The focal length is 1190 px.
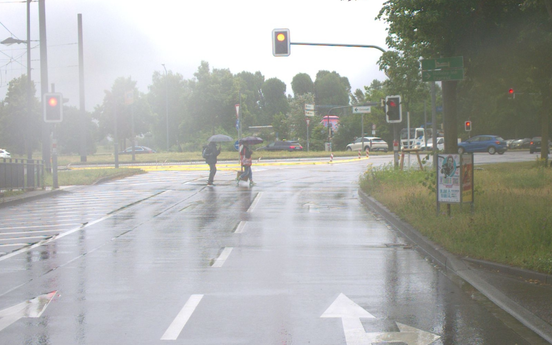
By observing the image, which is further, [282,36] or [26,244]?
[282,36]

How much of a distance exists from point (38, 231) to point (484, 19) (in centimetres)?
926

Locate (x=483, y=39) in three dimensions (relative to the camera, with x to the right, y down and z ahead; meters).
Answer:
(4.10, -2.61, 23.42)

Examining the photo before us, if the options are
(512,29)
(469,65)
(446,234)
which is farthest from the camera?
(512,29)

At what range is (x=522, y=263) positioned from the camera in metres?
14.1

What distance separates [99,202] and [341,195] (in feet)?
116

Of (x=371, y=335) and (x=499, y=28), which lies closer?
(x=371, y=335)

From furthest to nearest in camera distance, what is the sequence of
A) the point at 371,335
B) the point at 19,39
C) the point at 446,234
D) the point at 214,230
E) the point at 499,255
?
the point at 214,230 > the point at 19,39 > the point at 446,234 > the point at 499,255 > the point at 371,335

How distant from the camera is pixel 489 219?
18.3m

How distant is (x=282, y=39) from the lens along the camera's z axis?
42762 mm

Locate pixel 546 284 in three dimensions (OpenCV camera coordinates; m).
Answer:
(2.93, 1.21, 12.84)

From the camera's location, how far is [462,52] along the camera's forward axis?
997 inches

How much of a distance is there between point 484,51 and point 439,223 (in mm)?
4835

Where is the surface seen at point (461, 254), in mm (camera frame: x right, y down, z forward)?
(2476, 1087, 15805)

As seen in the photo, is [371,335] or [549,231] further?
[549,231]

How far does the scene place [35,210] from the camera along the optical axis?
27.4m

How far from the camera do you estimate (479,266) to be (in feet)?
48.8

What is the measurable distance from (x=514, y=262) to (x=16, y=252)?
7.19 m

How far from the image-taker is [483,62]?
74.8 feet

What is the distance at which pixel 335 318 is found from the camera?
10.6 m

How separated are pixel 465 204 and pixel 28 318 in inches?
480

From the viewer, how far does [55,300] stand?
38.2 feet

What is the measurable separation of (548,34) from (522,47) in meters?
0.83
